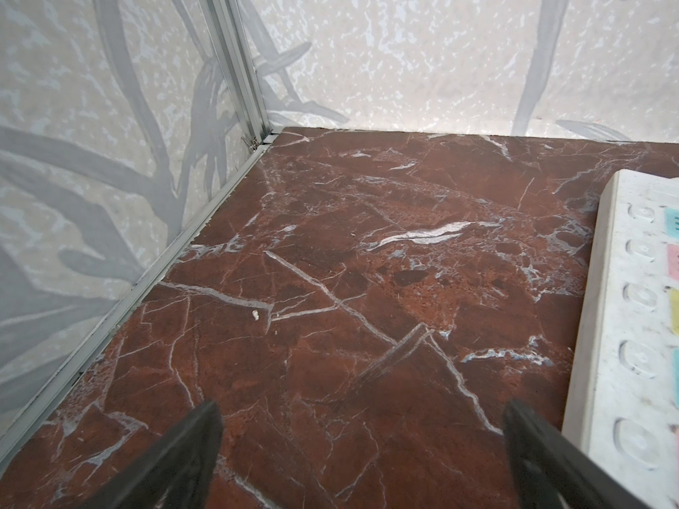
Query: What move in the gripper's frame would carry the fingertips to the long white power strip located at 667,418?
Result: 5.5 inches to the right, 1.3 inches down, 0.9 inches forward
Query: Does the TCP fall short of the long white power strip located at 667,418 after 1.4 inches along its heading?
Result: No
